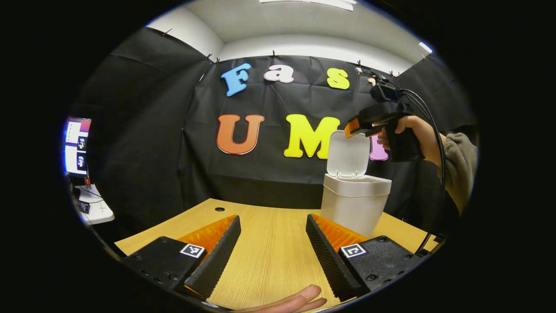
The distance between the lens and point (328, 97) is 31.3 in.
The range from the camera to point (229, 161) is 29.6 in.
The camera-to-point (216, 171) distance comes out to 29.1 in.
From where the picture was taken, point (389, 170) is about 27.3 in away.
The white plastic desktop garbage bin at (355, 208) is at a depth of 11.3 in.
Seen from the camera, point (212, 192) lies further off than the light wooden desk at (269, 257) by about 17.5 in.
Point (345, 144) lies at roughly 18.1 in from the camera.
